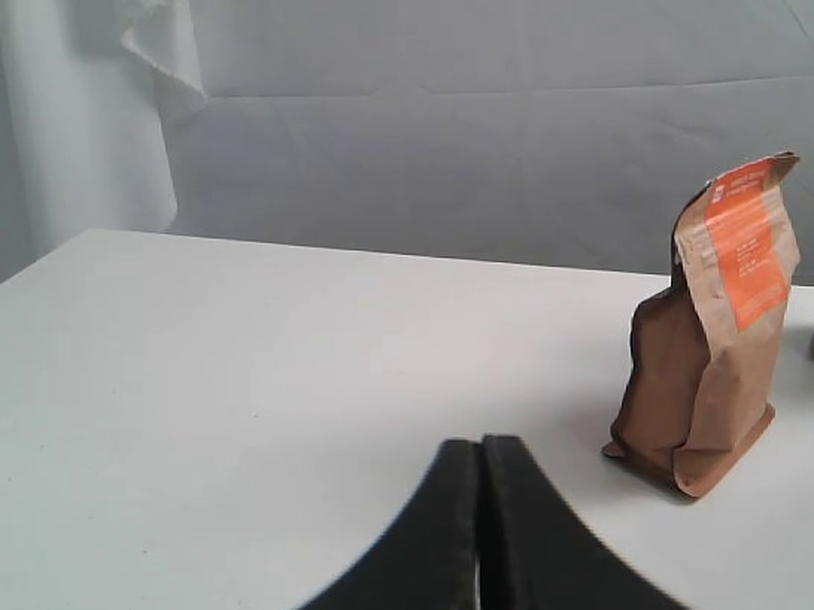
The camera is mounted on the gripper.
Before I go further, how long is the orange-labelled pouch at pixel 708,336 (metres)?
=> about 0.176 metres
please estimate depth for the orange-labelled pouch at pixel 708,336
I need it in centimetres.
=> about 35.9 centimetres
